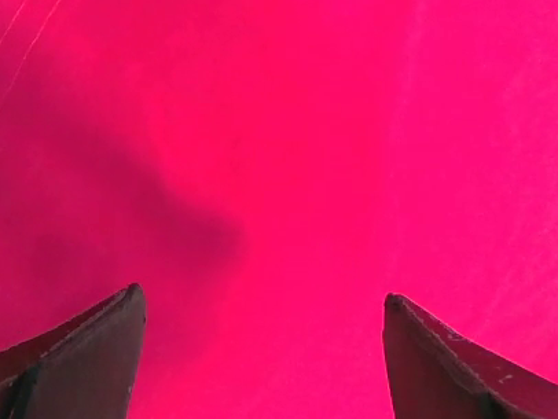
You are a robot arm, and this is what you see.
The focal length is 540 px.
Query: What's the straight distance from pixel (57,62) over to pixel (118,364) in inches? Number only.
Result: 3.5
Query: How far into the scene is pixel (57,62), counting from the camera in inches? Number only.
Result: 6.3
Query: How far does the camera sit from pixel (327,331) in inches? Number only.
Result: 10.8
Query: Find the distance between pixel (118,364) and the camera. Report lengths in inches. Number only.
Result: 5.0
